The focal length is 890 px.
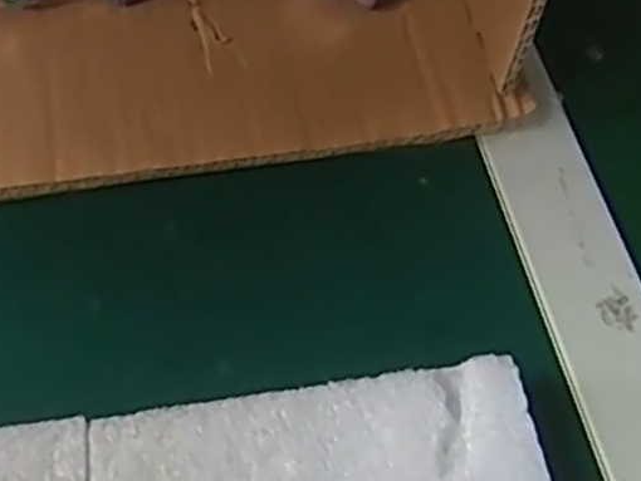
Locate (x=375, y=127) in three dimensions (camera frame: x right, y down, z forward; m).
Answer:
(0.022, -0.046, 0.361)

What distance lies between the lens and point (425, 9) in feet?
1.305

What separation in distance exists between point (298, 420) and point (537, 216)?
0.130 meters

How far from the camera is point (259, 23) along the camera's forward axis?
38.9 centimetres

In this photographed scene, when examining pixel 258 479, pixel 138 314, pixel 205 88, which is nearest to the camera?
pixel 258 479

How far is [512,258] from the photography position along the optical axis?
1.120ft

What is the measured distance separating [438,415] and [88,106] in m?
0.182

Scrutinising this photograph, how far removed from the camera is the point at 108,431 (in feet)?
0.927

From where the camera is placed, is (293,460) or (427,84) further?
(427,84)

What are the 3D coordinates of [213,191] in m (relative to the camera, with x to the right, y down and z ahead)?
(-0.042, -0.019, 0.347)

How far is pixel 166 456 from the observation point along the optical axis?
0.910 ft

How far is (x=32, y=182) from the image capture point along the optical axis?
0.335 metres

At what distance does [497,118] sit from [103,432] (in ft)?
0.650

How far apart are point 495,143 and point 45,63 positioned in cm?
18.9

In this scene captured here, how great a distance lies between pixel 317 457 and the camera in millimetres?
280

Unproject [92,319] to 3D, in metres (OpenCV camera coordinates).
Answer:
(-0.083, 0.029, 0.319)

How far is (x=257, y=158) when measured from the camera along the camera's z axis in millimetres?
352

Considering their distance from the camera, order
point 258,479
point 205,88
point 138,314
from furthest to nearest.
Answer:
point 205,88 > point 138,314 > point 258,479

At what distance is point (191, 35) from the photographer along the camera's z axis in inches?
14.98

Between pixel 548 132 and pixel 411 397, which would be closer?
pixel 411 397

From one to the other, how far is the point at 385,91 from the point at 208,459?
0.172 m

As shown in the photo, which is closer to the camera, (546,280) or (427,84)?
(546,280)

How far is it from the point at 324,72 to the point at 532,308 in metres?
0.130
